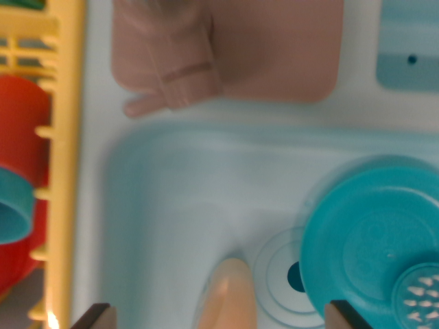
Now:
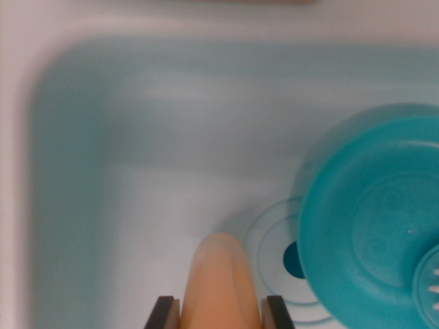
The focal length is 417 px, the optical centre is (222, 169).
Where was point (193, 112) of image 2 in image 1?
[216, 157]
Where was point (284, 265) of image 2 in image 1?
[288, 281]
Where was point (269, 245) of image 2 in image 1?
[277, 264]
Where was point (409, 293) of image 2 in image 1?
[388, 304]
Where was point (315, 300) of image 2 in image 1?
[313, 310]
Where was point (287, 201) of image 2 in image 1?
[291, 229]
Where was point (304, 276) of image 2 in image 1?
[304, 290]
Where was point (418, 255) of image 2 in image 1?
[396, 274]
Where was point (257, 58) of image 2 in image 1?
[271, 126]
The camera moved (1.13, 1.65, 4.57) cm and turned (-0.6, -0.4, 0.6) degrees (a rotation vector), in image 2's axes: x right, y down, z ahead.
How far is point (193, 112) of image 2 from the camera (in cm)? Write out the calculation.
Same point in image 1: (216, 157)
Lens distortion: small
Corrected for the turn = (216, 157) rotated by (0.6, 0.4, -0.6) degrees = (219, 153)
Shift in y = 153 - 112 = 41 px
Pixels from centre = 153 - 169 = -16 px
Depth = (focal length * move down - pixels from centre * move ahead) / shift = (417 * 1.65 - (-16) * 4.57) / 41 = (688.05 - (-73.12)) / 41 = 761.17 / 41 = 18.6 cm
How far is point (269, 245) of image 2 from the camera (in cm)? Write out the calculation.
Same point in image 1: (277, 264)
Lens distortion: small
Corrected for the turn = (277, 264) rotated by (0.6, 0.4, -0.6) degrees = (281, 259)
Shift in y = 259 - 245 = 14 px
Pixels from centre = 259 - 169 = 90 px
Depth = (focal length * move down - pixels from centre * move ahead) / shift = (417 * 1.65 - 90 * 4.57) / 14 = (688.05 - 411.3) / 14 = 276.75 / 14 = 19.8 cm
